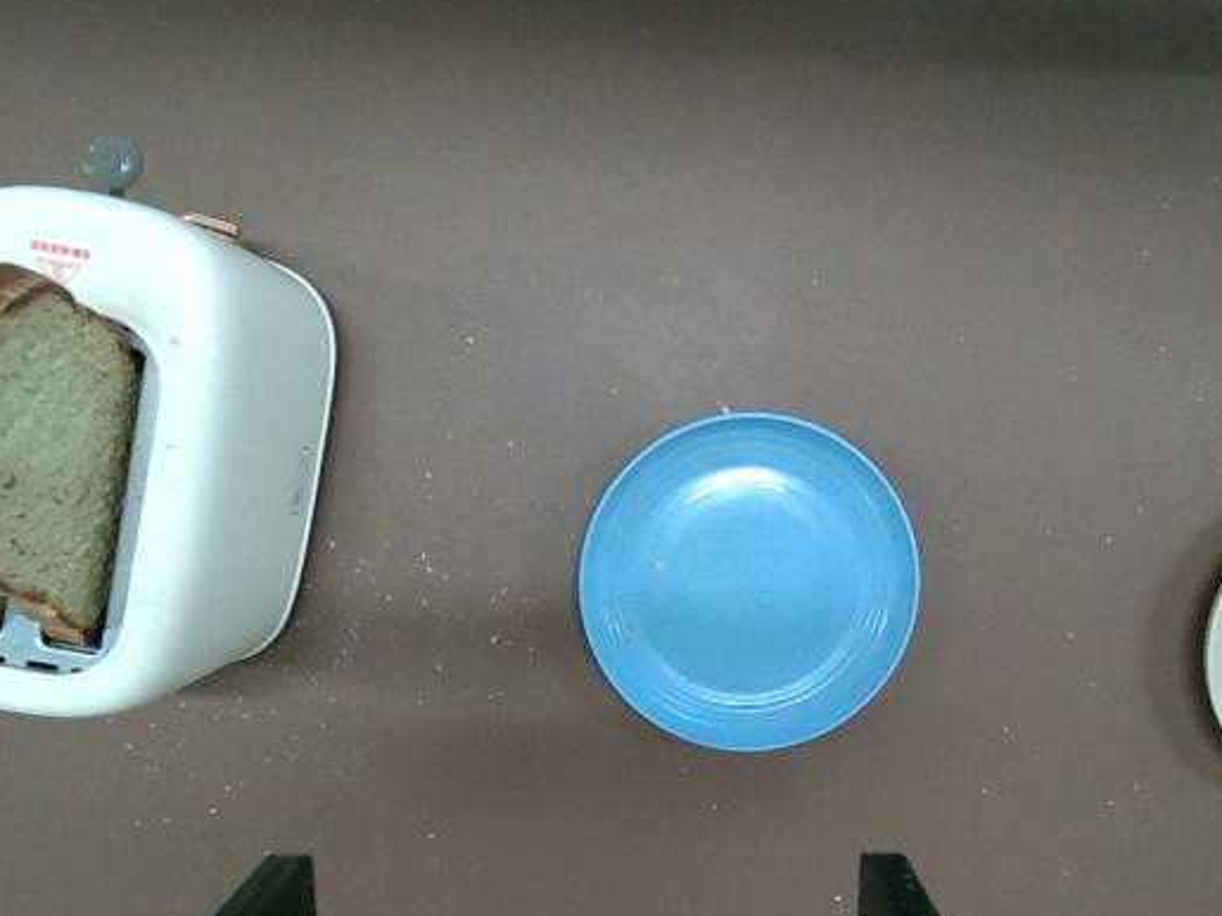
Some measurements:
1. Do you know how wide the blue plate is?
About 19.9 centimetres.
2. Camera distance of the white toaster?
Approximately 39.2 centimetres.
